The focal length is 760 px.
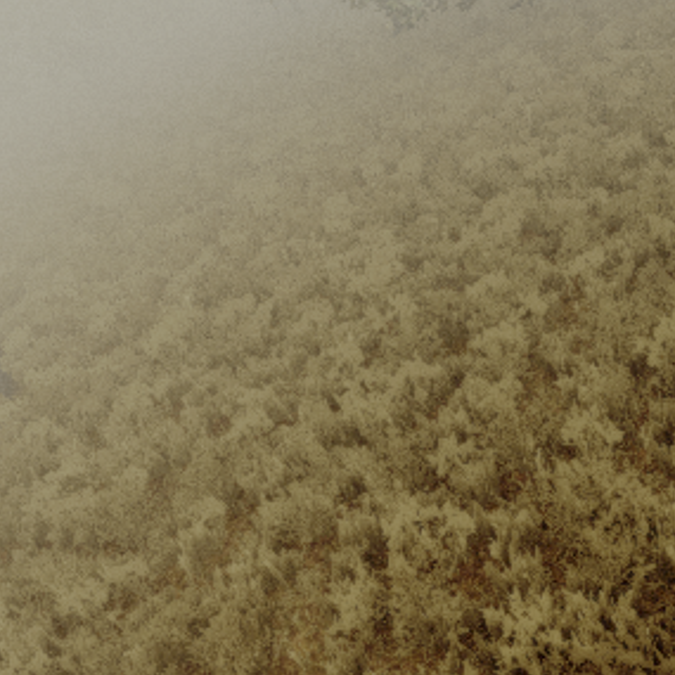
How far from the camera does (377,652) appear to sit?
592 centimetres

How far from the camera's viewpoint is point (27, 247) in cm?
1681

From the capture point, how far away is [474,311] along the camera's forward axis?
854 centimetres

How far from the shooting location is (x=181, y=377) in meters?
9.68

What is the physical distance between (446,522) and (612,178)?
20.0ft

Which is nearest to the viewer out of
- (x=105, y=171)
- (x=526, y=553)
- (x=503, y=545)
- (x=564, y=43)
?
(x=526, y=553)

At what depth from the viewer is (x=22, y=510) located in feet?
27.2

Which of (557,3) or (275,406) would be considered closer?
(275,406)

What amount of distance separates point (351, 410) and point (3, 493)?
174 inches

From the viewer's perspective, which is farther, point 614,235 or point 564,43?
point 564,43

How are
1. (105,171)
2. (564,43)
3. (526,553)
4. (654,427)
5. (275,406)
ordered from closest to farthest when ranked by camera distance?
(526,553)
(654,427)
(275,406)
(564,43)
(105,171)

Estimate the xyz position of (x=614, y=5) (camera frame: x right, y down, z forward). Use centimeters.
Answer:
(694, -834, 1814)

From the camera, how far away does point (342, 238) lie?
11.8 meters

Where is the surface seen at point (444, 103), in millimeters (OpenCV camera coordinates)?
(2298, -5113, 15844)

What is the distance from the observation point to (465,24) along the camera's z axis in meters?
21.4

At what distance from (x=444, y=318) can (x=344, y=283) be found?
7.32 feet

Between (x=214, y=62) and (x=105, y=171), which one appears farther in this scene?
(x=214, y=62)

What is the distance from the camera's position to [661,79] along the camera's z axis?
1229 cm

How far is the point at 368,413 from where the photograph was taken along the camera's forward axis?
787cm

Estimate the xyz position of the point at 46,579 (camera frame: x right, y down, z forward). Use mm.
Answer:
(-2477, 1966, 6769)

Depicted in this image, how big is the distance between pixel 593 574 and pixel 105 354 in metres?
7.19

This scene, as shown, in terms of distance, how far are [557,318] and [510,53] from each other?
35.0 ft
